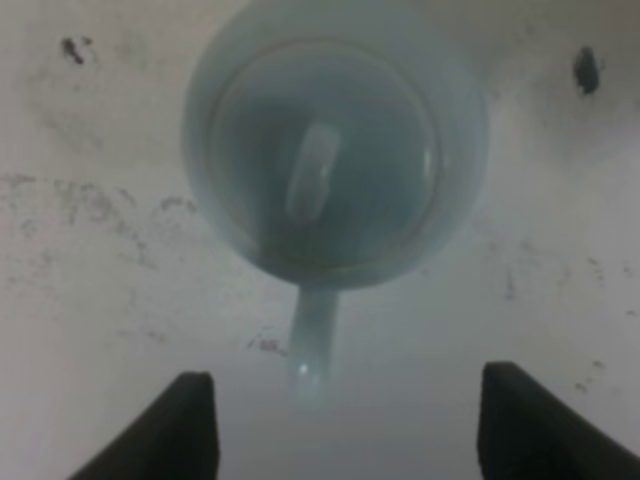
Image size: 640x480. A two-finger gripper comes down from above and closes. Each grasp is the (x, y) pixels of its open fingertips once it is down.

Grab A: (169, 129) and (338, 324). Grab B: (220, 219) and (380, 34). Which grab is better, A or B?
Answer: B

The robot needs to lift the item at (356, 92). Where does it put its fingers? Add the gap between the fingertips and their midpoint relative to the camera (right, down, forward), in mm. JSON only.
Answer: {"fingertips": [[202, 87], [448, 238]], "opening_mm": 90, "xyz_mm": [2, -25, 190]}

